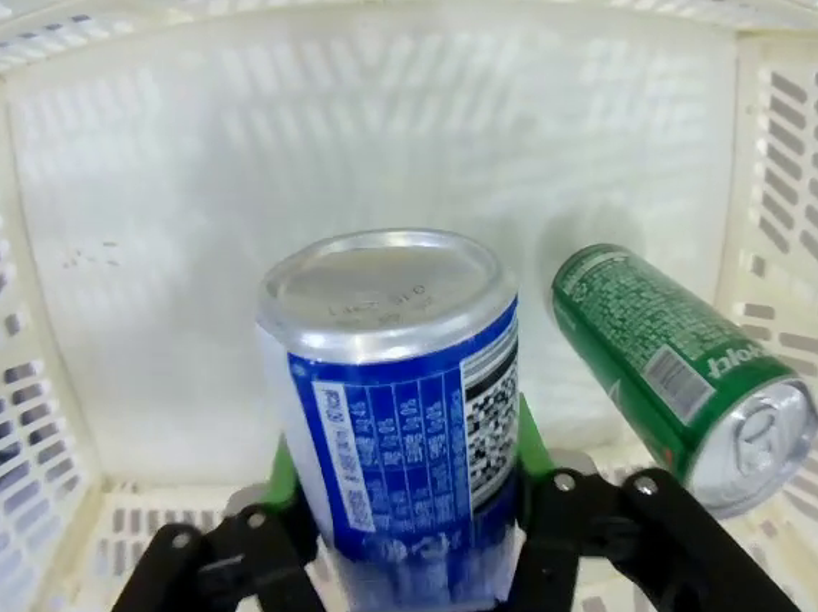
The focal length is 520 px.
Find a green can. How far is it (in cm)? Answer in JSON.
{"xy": [640, 328], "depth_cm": 17.2}
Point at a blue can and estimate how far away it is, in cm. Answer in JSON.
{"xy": [398, 429], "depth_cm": 9.2}
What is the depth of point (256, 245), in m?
0.219
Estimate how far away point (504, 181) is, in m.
0.221
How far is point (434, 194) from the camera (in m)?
0.220
